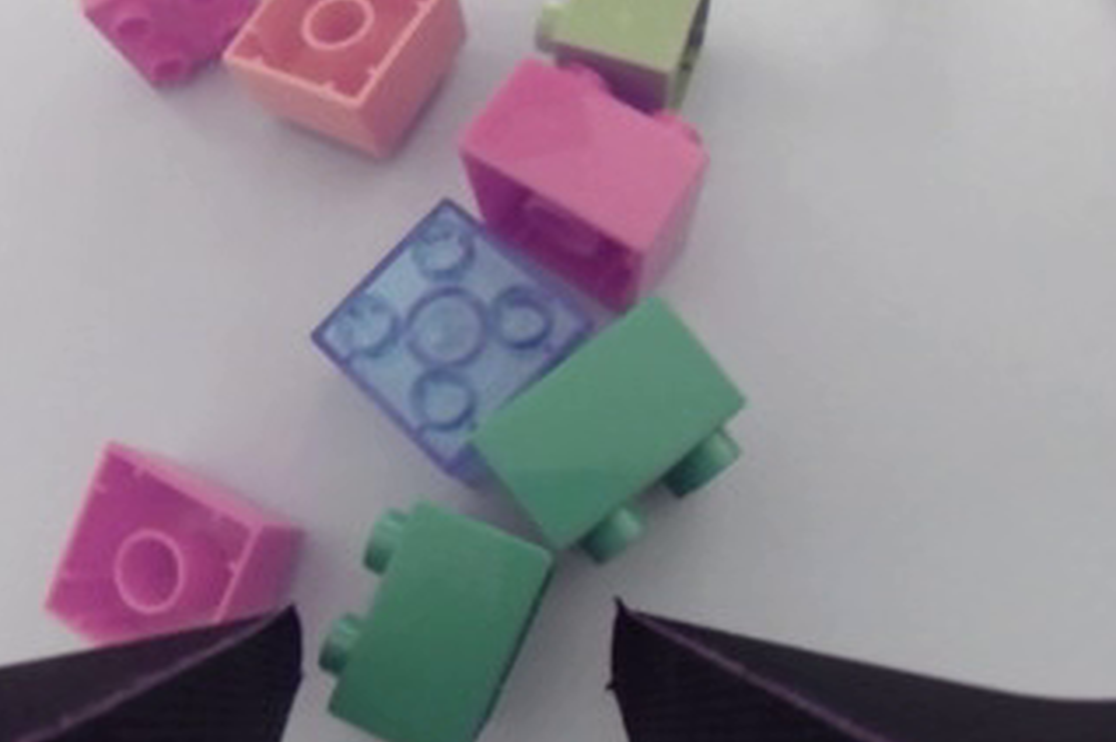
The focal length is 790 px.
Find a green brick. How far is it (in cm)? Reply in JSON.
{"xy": [428, 638], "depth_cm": 9.8}
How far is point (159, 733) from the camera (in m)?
0.06
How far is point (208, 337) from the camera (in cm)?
14.4
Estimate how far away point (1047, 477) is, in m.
0.11
